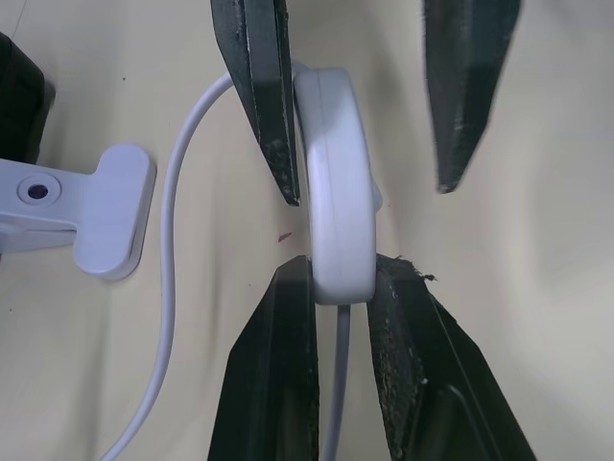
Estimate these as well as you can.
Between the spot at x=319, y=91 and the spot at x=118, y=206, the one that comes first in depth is the spot at x=319, y=91.
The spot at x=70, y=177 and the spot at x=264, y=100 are 6.3 inches apart.
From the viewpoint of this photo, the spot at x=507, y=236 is 5.8 inches away.
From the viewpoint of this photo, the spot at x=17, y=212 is 7.0 inches away.
